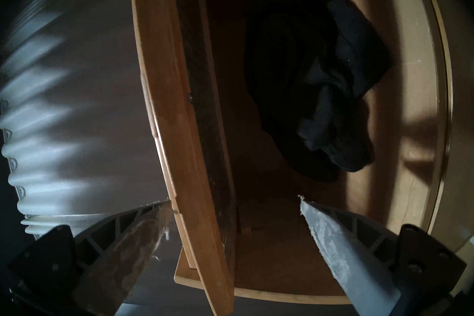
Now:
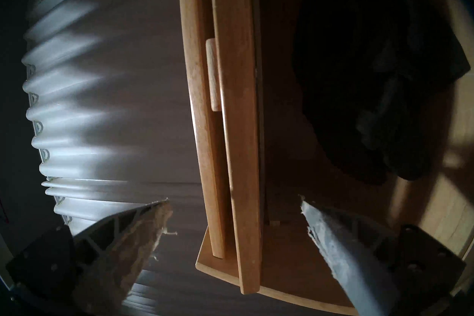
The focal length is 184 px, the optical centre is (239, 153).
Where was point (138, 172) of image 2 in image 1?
[115, 203]
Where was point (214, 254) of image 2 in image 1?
[190, 266]
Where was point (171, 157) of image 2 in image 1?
[148, 184]
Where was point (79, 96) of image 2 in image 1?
[51, 130]
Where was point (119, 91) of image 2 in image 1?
[90, 122]
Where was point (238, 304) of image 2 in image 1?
out of view
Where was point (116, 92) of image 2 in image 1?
[87, 123]
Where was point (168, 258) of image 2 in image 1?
[156, 289]
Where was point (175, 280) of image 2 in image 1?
[167, 310]
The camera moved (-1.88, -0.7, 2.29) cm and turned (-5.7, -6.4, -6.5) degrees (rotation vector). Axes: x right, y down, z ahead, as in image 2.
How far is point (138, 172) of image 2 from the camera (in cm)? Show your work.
Match in image 1: (115, 203)
Lens distortion: too large to triangulate
Depth ~ 110.7 cm
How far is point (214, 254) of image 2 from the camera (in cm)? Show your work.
Match in image 1: (190, 266)
Lens distortion: too large to triangulate
Depth ~ 19.8 cm
